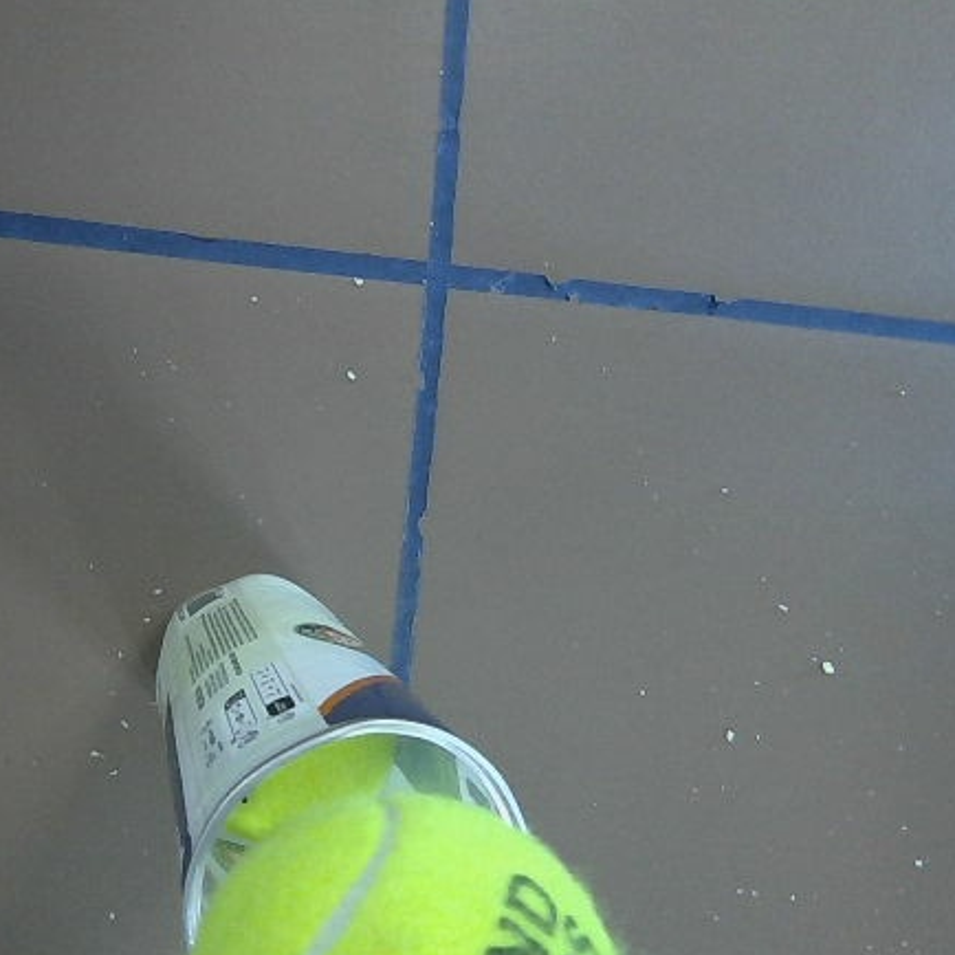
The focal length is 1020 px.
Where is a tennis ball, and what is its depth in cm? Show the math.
Location: (403, 912)
Endpoints: (207, 913), (599, 913)
Apparent span = 599 - 207 = 392 px
Actual span ≈ 5.8 cm
Depth = focal length · actual span / apparent span = 1020 · 5.8 / 392 = 15.1 cm
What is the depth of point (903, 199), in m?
0.462
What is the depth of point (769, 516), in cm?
46.6
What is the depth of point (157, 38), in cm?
38.9
